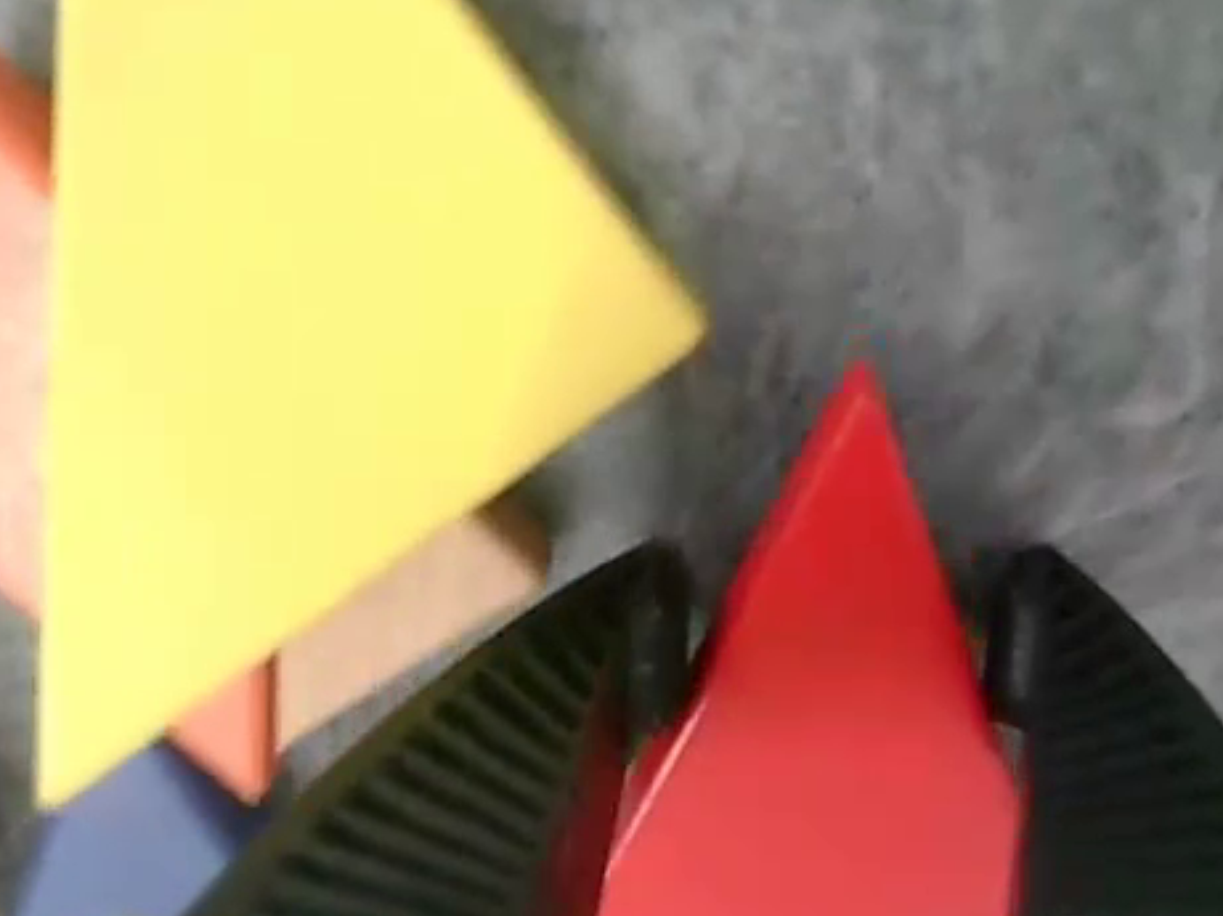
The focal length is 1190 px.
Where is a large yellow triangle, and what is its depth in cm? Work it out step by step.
Location: (285, 264)
Endpoints: (54, 278), (690, 298)
Apparent size = sqrt((690 - 54)**2 + (298 - 278)**2) = 636 px
Physical size ~ 4.8 cm
Distance = focal length * physical size / apparent size = 1190 * 4.8 / 636 = 9.0 cm
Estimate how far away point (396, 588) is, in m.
0.113
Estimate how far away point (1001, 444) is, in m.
0.112
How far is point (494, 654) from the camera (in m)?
0.102
